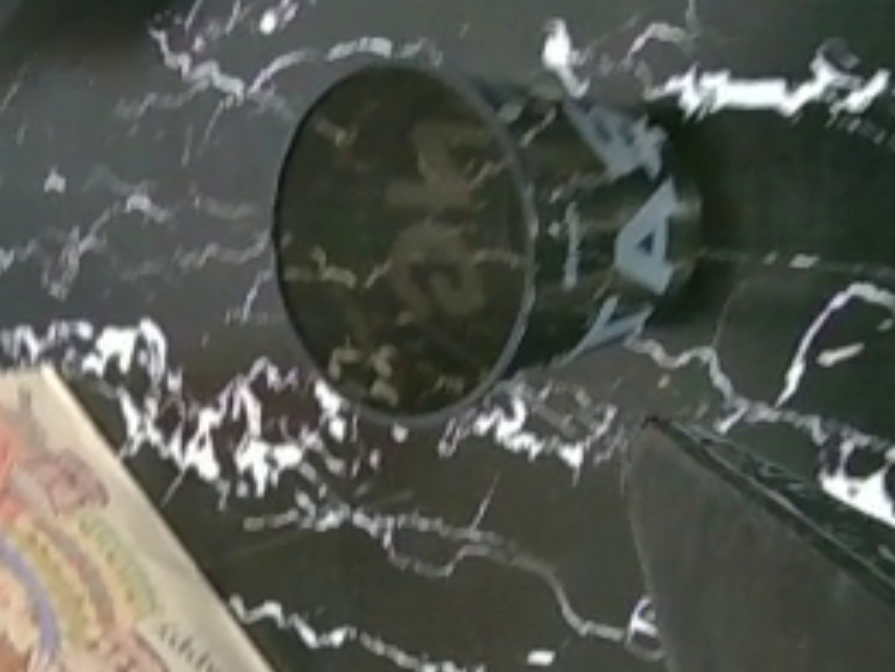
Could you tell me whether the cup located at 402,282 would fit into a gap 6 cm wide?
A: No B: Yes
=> A
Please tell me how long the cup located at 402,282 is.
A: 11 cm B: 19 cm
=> A
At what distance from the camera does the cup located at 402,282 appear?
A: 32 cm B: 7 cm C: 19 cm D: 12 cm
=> A
